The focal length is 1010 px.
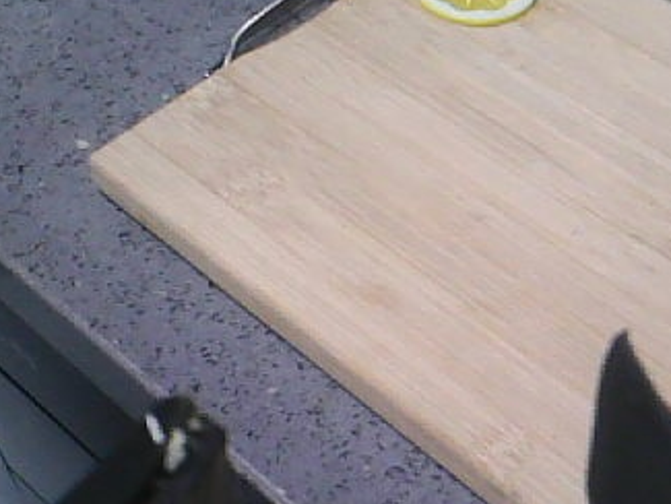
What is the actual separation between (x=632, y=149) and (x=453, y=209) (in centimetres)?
7.9

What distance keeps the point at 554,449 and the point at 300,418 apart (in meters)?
0.08

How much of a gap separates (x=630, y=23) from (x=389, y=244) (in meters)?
0.17

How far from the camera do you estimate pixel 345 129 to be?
392 millimetres

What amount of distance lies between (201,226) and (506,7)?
0.17 m

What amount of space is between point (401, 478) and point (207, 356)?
3.05 inches

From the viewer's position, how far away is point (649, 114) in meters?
0.40

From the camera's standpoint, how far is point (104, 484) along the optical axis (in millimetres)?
94

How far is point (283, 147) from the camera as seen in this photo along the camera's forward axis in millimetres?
386

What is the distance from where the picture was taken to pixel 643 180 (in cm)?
38.1

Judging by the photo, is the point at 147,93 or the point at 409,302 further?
the point at 147,93

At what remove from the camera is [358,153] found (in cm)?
38.5

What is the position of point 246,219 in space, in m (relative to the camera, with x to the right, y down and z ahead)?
(-0.032, -0.012, 0.364)

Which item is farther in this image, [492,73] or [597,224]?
[492,73]

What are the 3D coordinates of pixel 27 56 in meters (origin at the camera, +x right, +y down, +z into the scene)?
(-0.130, -0.083, 0.434)

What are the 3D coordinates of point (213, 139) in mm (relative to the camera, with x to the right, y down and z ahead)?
(-46, -43, 387)

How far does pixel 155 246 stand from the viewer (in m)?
0.38

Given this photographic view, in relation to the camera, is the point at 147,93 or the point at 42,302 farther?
the point at 147,93

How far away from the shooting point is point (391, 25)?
43.0cm

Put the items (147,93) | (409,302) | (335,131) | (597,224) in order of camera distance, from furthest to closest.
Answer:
(147,93)
(335,131)
(597,224)
(409,302)

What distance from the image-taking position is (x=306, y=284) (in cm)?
34.8

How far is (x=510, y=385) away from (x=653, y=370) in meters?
0.05

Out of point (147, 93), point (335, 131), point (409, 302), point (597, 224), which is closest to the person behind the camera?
point (409, 302)
